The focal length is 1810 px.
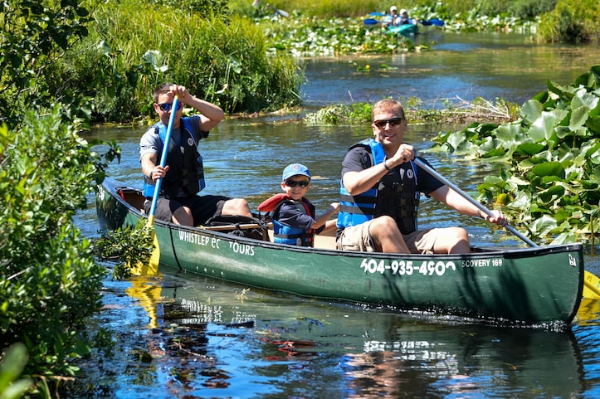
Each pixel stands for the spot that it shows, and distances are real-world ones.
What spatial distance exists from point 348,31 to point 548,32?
5783 mm

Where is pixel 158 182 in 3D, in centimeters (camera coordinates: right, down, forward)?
(-116, -14, 1477)

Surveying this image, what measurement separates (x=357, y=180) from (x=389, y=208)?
2.30 feet

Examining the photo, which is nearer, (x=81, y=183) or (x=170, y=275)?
(x=81, y=183)

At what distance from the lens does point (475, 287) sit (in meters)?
11.5

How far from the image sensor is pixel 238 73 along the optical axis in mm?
30409

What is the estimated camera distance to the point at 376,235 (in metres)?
12.0

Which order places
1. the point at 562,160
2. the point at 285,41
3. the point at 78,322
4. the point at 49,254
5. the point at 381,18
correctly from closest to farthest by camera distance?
the point at 49,254 < the point at 78,322 < the point at 562,160 < the point at 285,41 < the point at 381,18

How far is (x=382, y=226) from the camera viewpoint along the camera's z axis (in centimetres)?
1183

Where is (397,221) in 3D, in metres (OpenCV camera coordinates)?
(0.66, 0.15, 12.33)

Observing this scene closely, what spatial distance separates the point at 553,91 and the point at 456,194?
8.29 meters

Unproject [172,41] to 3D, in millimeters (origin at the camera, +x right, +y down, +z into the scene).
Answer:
(-2091, -2580, 29615)

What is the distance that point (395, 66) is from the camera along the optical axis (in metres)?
42.4

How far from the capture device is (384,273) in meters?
12.1

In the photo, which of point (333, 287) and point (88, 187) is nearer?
point (88, 187)

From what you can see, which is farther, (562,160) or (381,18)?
(381,18)

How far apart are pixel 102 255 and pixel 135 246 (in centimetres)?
29

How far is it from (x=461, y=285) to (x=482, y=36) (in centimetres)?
4625

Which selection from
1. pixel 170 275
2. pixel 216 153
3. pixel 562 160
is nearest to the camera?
pixel 170 275

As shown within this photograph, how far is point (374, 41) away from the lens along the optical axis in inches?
1971

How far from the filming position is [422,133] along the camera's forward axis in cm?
2746

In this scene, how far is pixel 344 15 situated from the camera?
72.2 meters

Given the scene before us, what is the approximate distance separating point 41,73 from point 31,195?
4.38 meters
